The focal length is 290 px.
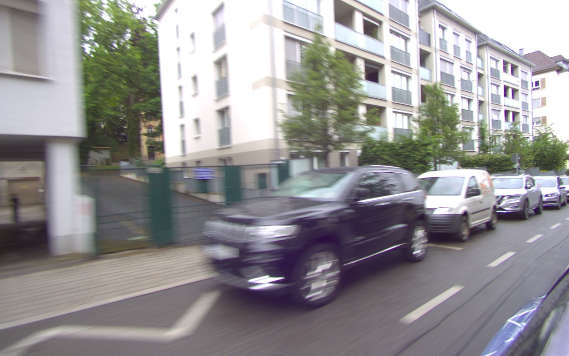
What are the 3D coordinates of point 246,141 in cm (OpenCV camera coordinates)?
(-178, -167, 1518)

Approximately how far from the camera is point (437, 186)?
362 inches

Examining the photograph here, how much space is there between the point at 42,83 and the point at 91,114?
25.4 metres

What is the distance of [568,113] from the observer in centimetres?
4264

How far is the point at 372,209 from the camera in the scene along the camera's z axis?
4.23m

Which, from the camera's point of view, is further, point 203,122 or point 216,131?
point 203,122

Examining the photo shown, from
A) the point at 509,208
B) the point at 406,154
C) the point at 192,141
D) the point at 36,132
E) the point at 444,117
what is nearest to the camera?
the point at 36,132

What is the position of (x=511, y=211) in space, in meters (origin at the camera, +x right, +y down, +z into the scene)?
(8.55, 1.33, 10.88)

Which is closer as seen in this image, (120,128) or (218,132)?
(218,132)

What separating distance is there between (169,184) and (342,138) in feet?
23.2

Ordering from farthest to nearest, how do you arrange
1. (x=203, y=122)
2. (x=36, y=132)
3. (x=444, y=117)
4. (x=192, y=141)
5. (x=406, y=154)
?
(x=192, y=141) > (x=203, y=122) > (x=444, y=117) > (x=406, y=154) > (x=36, y=132)

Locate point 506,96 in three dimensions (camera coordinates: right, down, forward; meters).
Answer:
(26.27, -8.76, 34.26)

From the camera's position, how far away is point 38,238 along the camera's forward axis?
10332 millimetres

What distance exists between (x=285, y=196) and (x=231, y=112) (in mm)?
12447

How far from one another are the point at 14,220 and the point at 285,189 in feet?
57.4

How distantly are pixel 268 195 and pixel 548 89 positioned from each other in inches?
2231

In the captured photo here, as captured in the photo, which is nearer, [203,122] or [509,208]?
[509,208]

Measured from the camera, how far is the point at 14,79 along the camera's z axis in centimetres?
687

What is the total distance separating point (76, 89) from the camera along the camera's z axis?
771cm

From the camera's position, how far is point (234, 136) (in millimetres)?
16120

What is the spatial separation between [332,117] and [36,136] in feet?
27.5

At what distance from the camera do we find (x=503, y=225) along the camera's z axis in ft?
31.1

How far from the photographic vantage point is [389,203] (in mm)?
4786
